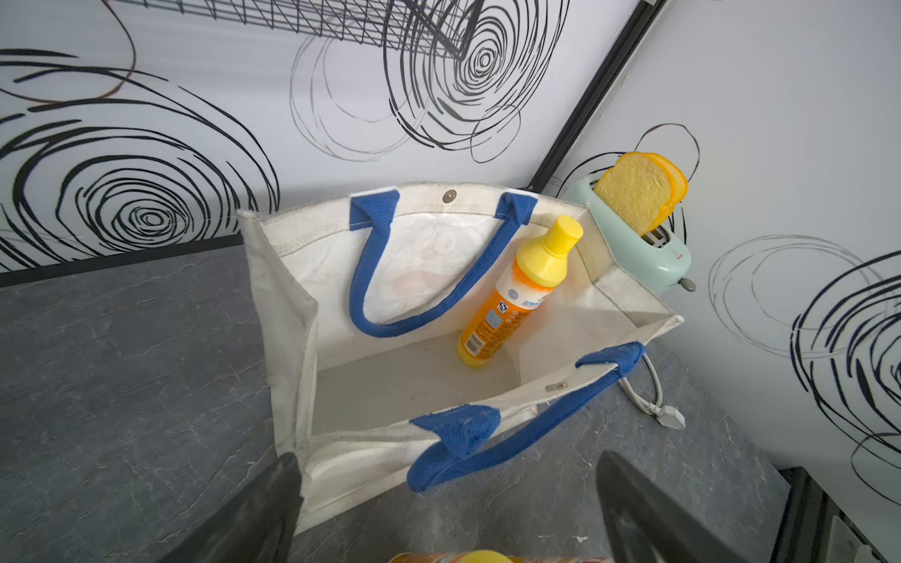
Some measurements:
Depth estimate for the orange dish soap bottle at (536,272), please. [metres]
0.305 metres.
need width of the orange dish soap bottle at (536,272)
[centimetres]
4.8 centimetres.
